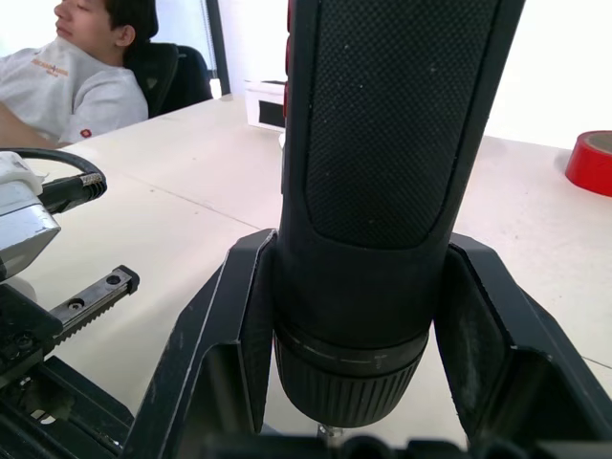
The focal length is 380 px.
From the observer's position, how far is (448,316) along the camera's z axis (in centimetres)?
7.7

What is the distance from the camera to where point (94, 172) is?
0.164 m

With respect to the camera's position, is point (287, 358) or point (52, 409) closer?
point (287, 358)

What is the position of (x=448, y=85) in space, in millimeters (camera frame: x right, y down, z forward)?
(22, -22, 57)

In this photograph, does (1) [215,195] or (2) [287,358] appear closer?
(2) [287,358]

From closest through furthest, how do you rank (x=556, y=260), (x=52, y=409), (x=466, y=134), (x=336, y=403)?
1. (x=466, y=134)
2. (x=336, y=403)
3. (x=52, y=409)
4. (x=556, y=260)

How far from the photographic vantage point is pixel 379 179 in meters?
0.062

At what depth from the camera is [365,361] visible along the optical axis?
0.255 feet

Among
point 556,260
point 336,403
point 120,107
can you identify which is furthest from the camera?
point 120,107

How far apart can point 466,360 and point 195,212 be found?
0.382 metres

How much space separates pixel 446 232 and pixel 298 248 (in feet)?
0.091

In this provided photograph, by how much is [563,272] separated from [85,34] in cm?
106.6

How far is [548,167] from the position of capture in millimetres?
493

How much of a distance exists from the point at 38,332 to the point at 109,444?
4.7 cm

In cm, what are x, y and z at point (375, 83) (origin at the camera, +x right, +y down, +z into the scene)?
(1.1, -2.2, 5.7)

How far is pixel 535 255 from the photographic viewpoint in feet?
1.094

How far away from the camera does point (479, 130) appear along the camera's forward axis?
61mm

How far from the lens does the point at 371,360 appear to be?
0.078 meters

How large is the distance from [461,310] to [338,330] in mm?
24

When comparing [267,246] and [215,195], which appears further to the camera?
[215,195]

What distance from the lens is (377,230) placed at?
65 millimetres

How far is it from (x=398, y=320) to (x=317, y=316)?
1.6 centimetres

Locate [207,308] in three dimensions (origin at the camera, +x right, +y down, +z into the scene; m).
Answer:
(-0.017, 0.014, 0.063)
